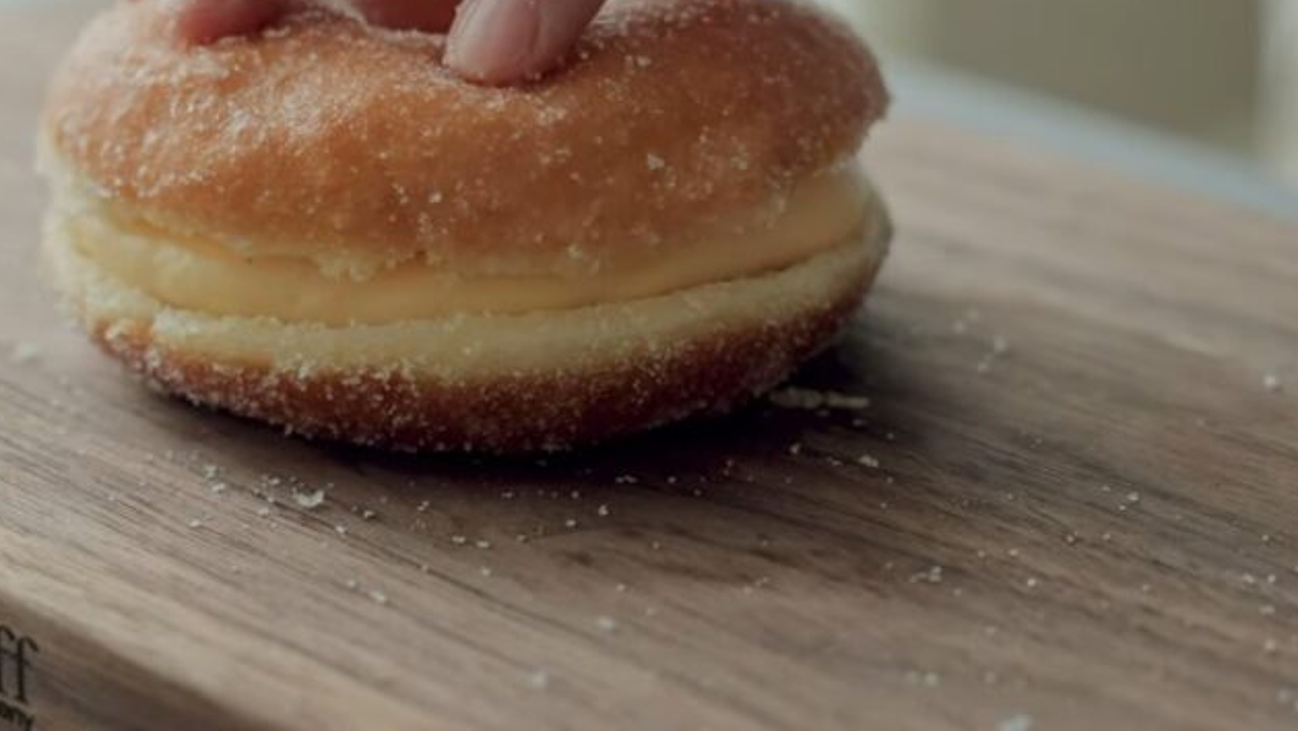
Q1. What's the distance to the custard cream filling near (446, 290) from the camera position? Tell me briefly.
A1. It's roughly 0.42 meters from the lens.

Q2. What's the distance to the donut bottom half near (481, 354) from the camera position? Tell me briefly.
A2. It's roughly 0.42 meters from the lens.

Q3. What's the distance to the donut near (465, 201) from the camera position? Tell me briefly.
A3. It's roughly 0.41 meters from the lens.

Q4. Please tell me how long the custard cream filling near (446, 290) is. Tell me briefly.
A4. Somewhere around 0.08 meters.

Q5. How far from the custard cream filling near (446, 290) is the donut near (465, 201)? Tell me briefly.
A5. It's about 0.01 meters.

